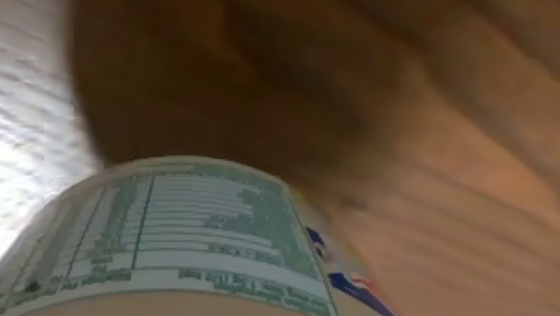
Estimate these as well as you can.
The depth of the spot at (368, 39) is 5.3 inches.
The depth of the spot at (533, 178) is 6.3 inches.
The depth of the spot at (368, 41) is 5.3 inches.
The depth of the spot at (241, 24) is 5.0 inches.
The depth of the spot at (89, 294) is 2.5 inches.
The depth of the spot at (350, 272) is 3.4 inches.
